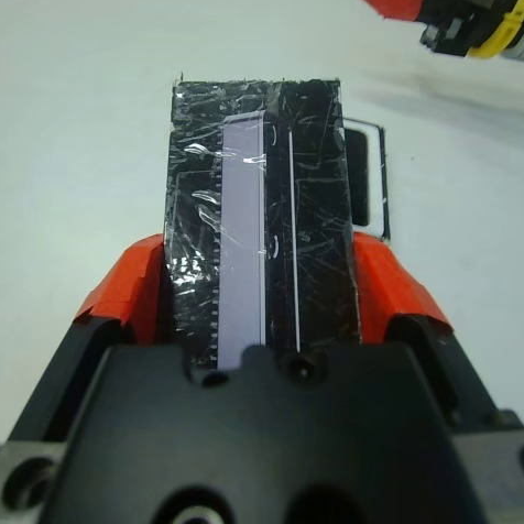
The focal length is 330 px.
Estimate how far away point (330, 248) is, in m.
0.112
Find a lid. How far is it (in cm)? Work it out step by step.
Position in the image: (255, 217)
Endpoints: (165, 228), (351, 216)
Apparent size = sqrt((351 - 165)^2 + (228 - 216)^2) = 186 px
True size: about 6.6 cm
Distance from the camera = focal length * true size / apparent size = 330 * 6.6 / 186 = 11.7 cm
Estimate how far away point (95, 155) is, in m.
0.206
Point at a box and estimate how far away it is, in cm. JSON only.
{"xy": [372, 178], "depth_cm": 18.7}
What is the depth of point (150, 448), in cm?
4.6
